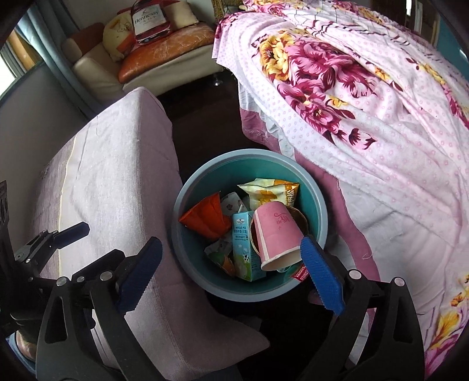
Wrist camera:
The way the teal bin located at column 220, row 175 must go, vertically in the frame, to land at the pink paper cup is down.
The blue milk carton located at column 246, row 261 is the target; the vertical direction the teal bin located at column 220, row 175 needs to travel in the image is down.
